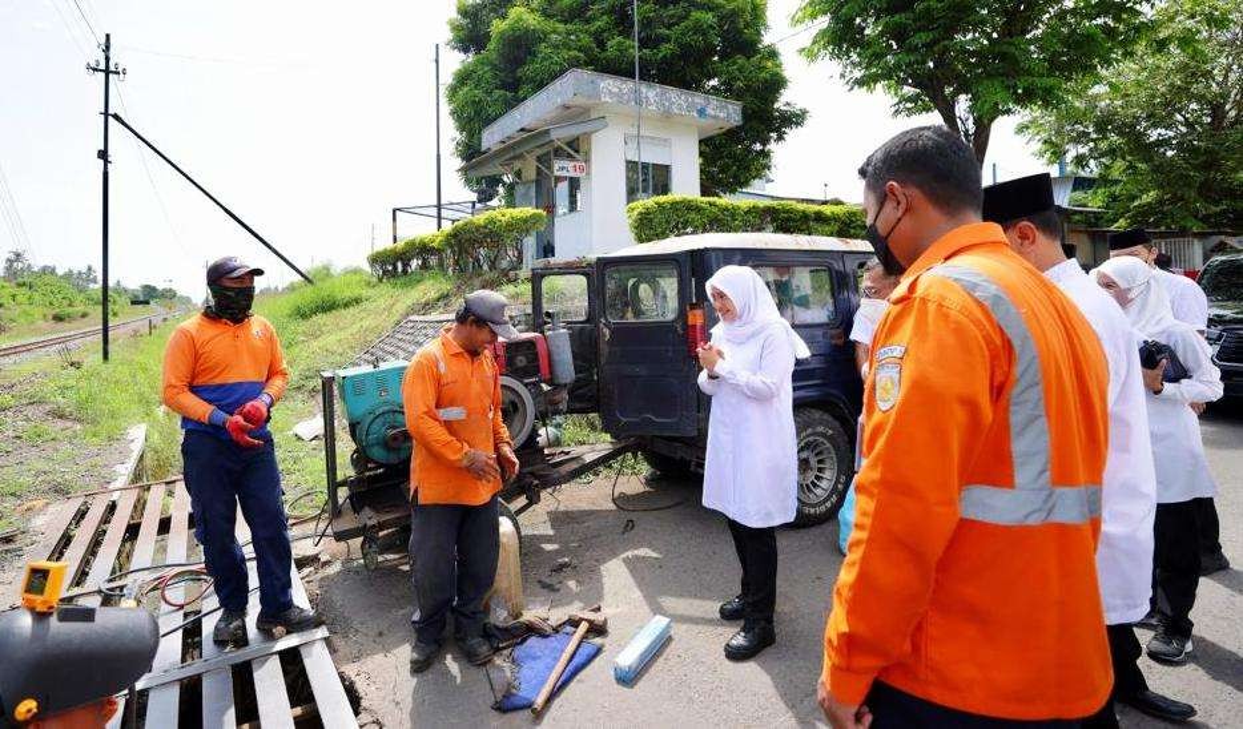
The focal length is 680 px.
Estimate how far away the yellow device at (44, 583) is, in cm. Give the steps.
Opposite edges: (44, 560), (44, 613)
True span: about 13.4 cm
Apparent span = 613 - 560 = 53 px
Depth = focal length * true span / apparent span = 680 * 13.4 / 53 = 171.9 cm
